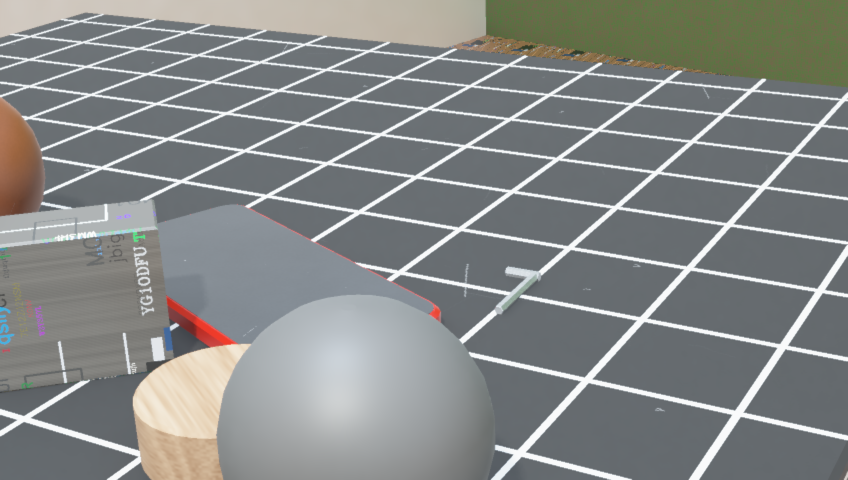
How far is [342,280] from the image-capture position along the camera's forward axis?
463 mm

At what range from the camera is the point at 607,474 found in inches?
14.02

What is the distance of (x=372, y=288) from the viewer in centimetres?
45.6

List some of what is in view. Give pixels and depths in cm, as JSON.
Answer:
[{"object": "hex key", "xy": [520, 288], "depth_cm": 46.4}]

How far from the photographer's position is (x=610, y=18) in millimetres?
4373

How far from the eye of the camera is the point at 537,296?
0.464 m

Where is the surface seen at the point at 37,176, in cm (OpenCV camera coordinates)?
(-14.5, -2.4, 49.4)

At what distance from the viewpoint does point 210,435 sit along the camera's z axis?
0.344 m

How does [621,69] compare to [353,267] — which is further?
[621,69]

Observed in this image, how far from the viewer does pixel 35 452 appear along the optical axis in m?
0.378

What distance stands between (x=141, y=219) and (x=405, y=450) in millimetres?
160

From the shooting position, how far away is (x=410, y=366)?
0.291 metres

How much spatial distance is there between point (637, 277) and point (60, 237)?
0.669 feet

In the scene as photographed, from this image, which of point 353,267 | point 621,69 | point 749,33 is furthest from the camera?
point 749,33

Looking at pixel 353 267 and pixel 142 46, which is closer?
pixel 353 267

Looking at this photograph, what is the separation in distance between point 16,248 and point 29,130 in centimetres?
11.3

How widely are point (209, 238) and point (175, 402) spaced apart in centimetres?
15.3

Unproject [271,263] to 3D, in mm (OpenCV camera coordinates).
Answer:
(-56, 9, 480)
